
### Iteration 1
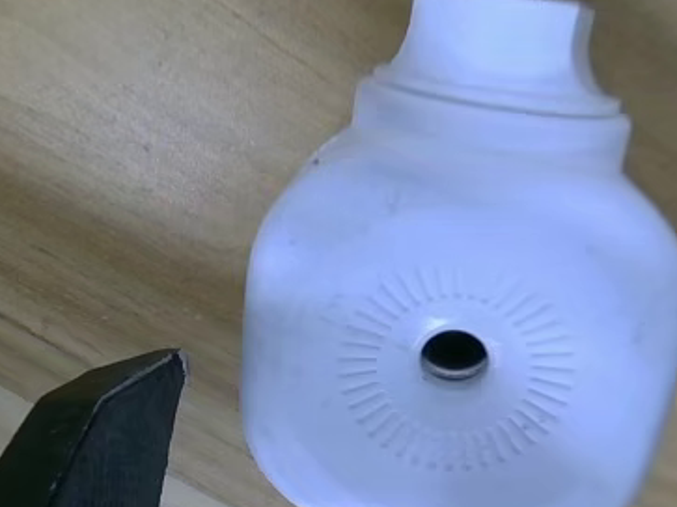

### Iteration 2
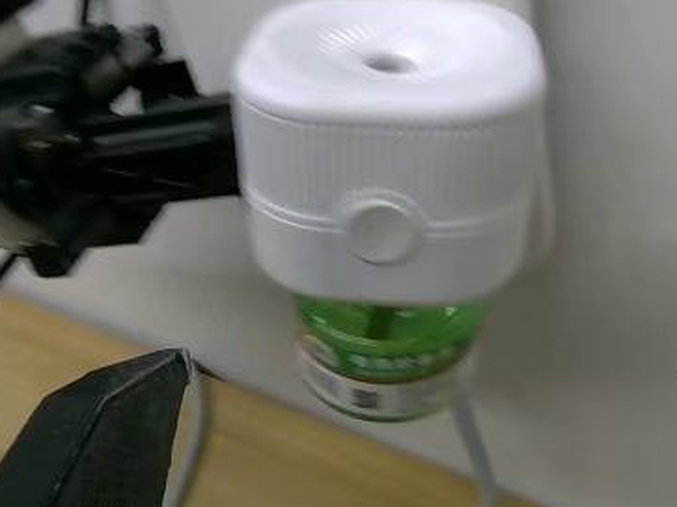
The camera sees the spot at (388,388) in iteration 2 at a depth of 17.6 centimeters.
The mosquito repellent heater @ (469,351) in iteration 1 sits 8.4 centimeters from the camera.
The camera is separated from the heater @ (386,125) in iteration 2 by 11.6 centimeters.
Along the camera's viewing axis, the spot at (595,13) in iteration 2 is 19.6 centimeters out.
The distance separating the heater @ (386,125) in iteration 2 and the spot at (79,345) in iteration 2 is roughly 46.6 centimeters.
